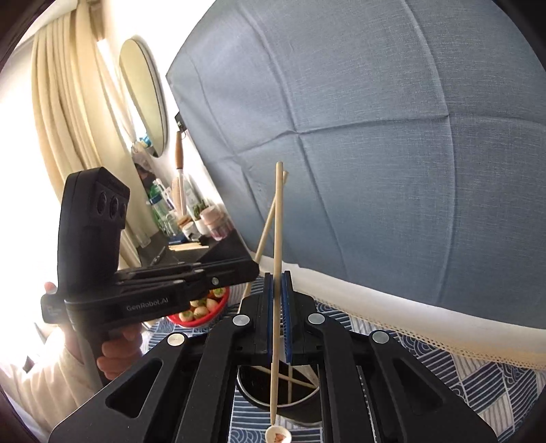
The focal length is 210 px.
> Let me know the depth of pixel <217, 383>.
about 1.8 in
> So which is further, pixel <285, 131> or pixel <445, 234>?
pixel <285, 131>
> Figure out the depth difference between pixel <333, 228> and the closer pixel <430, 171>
about 6.9 in
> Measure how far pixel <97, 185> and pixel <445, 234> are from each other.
about 13.7 in
